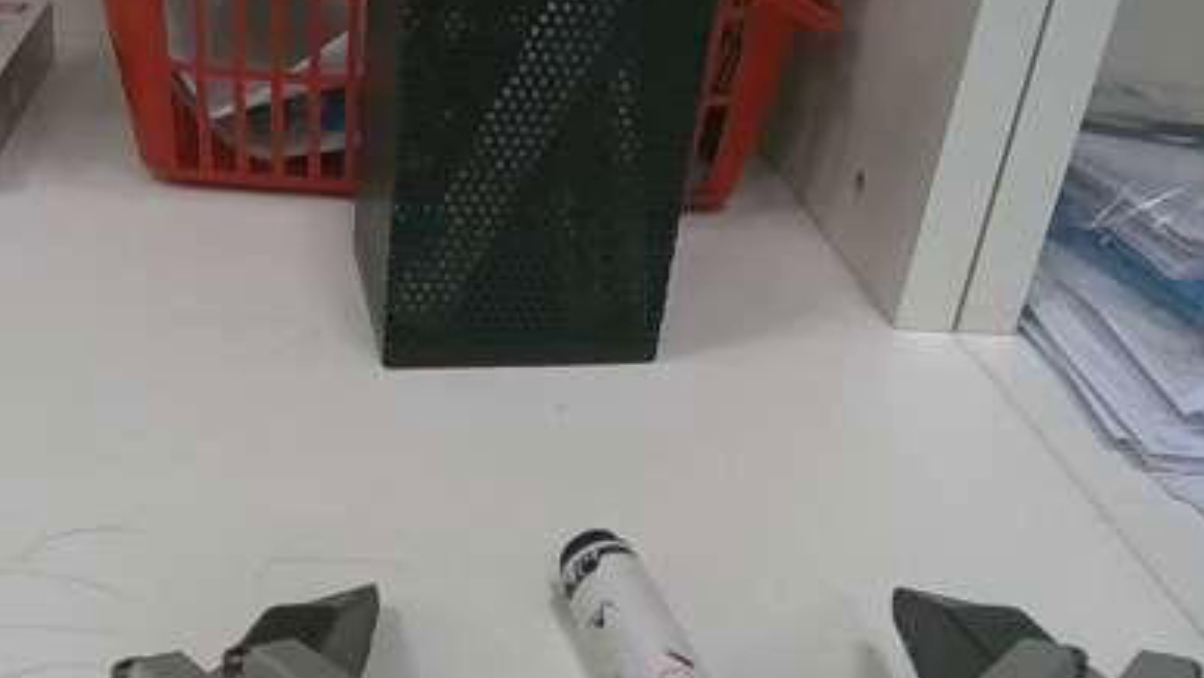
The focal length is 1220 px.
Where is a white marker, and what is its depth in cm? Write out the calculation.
Location: (633, 642)
Edge pixels: (587, 660), (672, 615)
Size in the image = sqrt((672 - 587)^2 + (660 - 615)^2) = 96 px
Actual size ≈ 1.7 cm
Distance from the camera = focal length * actual size / size in the image = 1220 * 1.7 / 96 = 21.6 cm
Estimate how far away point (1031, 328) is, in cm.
35.5
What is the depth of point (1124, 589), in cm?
25.6
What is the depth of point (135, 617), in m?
0.215
